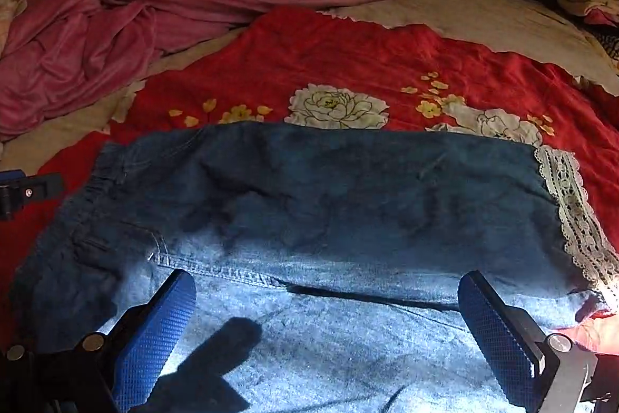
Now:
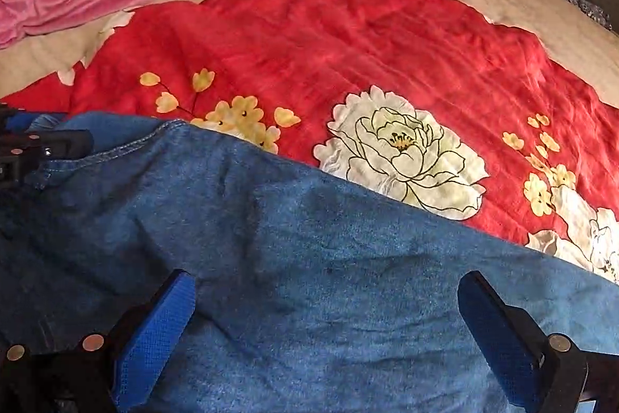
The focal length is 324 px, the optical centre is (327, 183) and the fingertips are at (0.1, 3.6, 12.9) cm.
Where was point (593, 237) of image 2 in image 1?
[481, 122]
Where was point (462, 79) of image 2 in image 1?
[369, 69]
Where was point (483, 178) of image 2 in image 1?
[386, 108]
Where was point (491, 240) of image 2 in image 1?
[396, 131]
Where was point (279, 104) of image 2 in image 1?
[259, 104]
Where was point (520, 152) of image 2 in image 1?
[414, 94]
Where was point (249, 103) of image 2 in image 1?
[241, 108]
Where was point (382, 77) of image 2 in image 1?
[314, 79]
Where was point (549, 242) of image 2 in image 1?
[441, 128]
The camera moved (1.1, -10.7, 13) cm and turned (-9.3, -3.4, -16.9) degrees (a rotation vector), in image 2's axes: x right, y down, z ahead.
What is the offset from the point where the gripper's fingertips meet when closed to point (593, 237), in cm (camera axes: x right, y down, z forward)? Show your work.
Match in image 1: (481, 122)
Lens distortion: too large to triangulate
Depth by eye ≈ 18.6 cm
Right of the camera ≈ 20.8 cm
Down from the camera ≈ 4.2 cm
Offset = (right, down, depth) - fingertips = (20.8, 4.2, 18.6) - (0.1, 3.6, 12.9) = (20.7, 0.6, 5.7) cm
Would the fingertips close on that exact spot? no
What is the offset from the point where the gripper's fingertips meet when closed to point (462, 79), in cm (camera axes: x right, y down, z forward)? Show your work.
Match in image 1: (369, 69)
Lens distortion: large, but it mostly cancels out here
With the camera's turn undone = (369, 69) rotated by (9.3, 3.4, 16.9) degrees = (435, 27)
Parallax in y = 27 - 79 = -52 px
Pixels from centre = 27 - 183 = -156 px
Depth = (focal length · move down - pixels from centre · move ahead) / parallax = (324 · (-10.7) - (-156) · 13) / (-52) = (-3466.8 - (-2028)) / (-52) = -1438.8 / (-52) = 27.7 cm
Right of the camera ≈ 12.8 cm
Down from the camera ≈ -9.8 cm
Offset = (right, down, depth) - fingertips = (12.8, -9.8, 27.7) - (0.1, 3.6, 12.9) = (12.7, -13.4, 14.8) cm
Would the fingertips close on that exact spot? no
